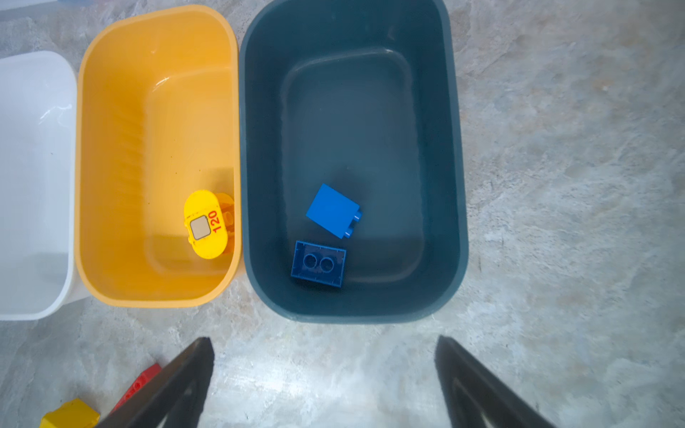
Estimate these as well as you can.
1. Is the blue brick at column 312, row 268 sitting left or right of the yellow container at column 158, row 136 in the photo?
Right.
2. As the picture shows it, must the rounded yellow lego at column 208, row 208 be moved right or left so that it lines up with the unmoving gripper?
Right.
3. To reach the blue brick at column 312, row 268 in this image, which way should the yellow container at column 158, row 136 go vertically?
Down.
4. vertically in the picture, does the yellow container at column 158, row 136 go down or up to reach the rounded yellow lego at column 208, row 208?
Down.
